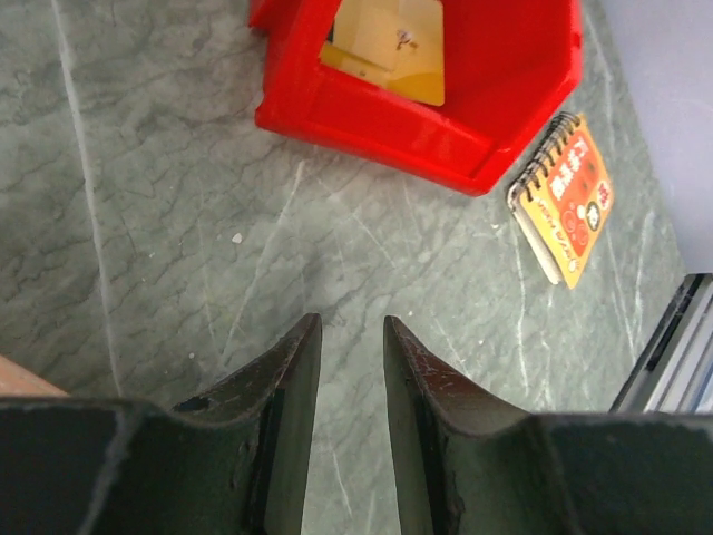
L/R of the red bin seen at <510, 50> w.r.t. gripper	right
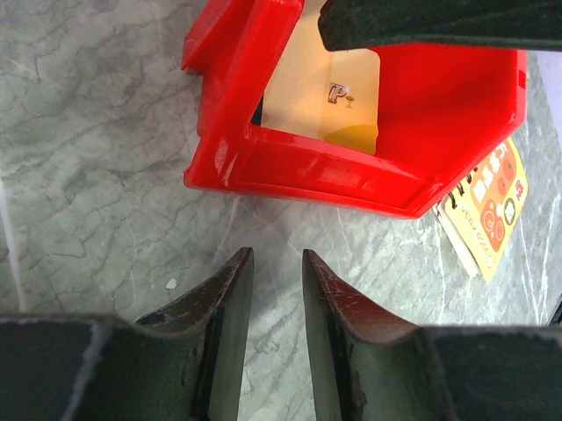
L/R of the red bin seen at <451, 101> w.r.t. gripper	right
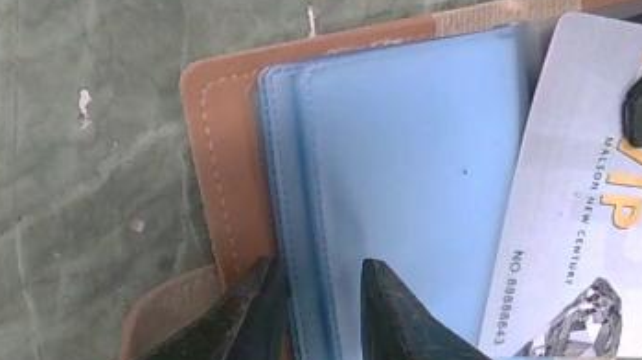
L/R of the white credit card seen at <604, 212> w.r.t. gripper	right
